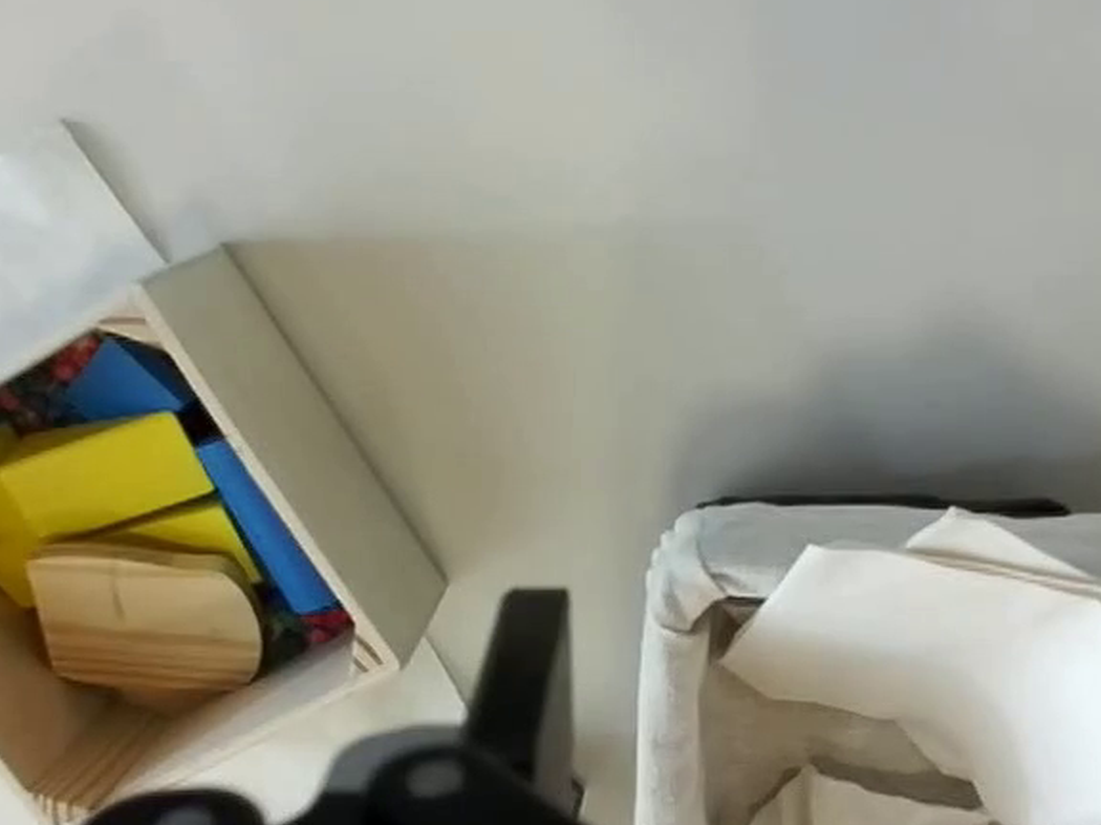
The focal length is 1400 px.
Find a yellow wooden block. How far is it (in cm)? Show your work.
Position in the image: (100, 472)
Endpoints: (10, 494), (193, 453)
Apparent span = √((193 − 10)² + (494 − 453)²) = 188 px
Physical span ≈ 5.9 cm
Distance = focal length × physical span ÷ apparent span = 1400 × 5.9 ÷ 188 = 43.9 cm
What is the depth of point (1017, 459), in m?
0.44
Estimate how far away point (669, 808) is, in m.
0.39
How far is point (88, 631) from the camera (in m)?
0.45
